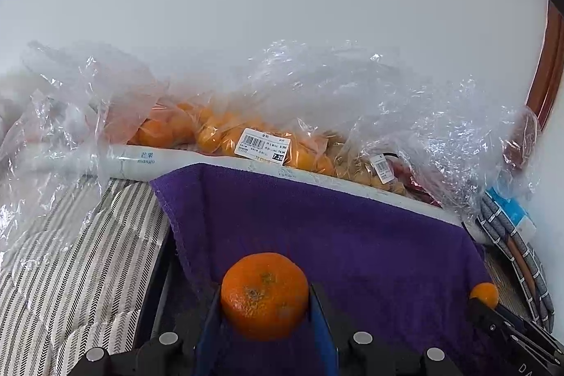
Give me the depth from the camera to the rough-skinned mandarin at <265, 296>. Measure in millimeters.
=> 99 millimeters.
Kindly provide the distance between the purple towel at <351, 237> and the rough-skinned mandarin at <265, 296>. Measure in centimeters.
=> 15.4 centimeters.
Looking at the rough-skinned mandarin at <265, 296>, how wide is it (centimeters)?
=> 3.9 centimeters.
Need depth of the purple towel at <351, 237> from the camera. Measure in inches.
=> 9.0 inches.
